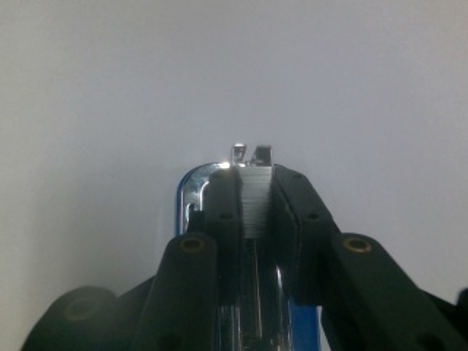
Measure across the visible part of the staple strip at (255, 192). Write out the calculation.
Physical size ~ 2.1 cm
Edges: (255, 167), (255, 237)
Size in the image = 237 - 167 = 70 px
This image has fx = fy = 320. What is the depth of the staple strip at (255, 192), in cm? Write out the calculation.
Depth = focal length * physical size / size in the image = 320 * 2.1 / 70 = 9.6 cm
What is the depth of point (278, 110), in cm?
17.1
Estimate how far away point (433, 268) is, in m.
0.143
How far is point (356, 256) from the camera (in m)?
0.063
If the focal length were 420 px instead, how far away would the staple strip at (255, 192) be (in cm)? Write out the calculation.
Depth = focal length * physical size / size in the image = 420 * 2.1 / 70 = 12.6 cm
